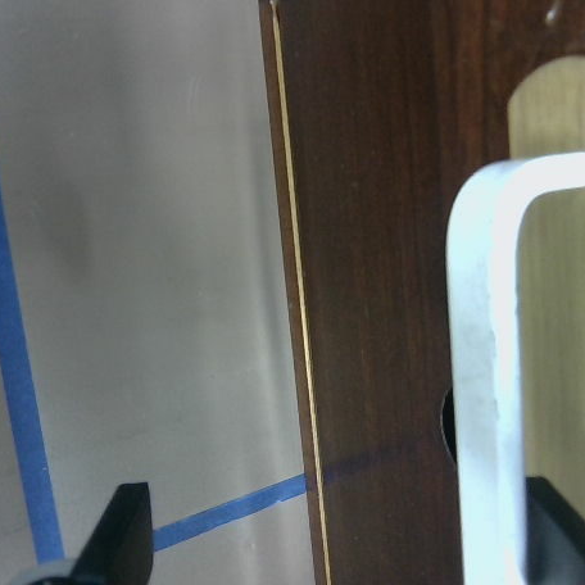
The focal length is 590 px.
### Is the brass-coloured plate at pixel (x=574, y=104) less than 220 mm away from the gripper tips or not?
(a) No (b) Yes
(b)

